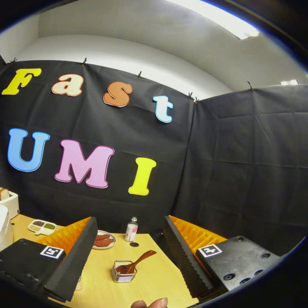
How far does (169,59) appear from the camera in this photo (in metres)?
1.412

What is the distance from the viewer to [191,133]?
4.045 feet

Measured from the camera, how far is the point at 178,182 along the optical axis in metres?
1.114

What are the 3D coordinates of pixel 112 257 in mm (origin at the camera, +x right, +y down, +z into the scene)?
(-164, 553, 450)

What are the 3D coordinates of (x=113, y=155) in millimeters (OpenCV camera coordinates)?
(-269, 11, 890)

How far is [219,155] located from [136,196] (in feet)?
2.275

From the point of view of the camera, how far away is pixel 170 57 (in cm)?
142.8

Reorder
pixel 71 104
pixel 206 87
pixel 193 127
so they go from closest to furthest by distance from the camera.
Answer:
pixel 71 104 < pixel 193 127 < pixel 206 87

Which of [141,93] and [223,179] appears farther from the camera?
[141,93]

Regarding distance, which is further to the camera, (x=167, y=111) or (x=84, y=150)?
(x=167, y=111)

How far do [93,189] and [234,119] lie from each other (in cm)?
118.5

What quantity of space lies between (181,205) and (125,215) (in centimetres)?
44.8

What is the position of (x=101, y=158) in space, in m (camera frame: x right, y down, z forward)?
(-0.343, 0.033, 0.848)

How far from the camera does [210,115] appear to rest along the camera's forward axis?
44.23 inches

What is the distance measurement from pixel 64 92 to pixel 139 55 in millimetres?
1012

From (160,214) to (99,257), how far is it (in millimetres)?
662

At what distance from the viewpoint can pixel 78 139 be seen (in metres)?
0.793

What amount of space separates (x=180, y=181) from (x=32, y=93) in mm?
1444

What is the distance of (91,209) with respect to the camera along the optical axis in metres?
0.782

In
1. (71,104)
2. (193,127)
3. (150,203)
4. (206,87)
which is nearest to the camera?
(71,104)

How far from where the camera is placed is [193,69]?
156.3cm

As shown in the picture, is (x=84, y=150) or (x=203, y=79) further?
(x=203, y=79)

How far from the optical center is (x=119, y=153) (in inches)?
35.77
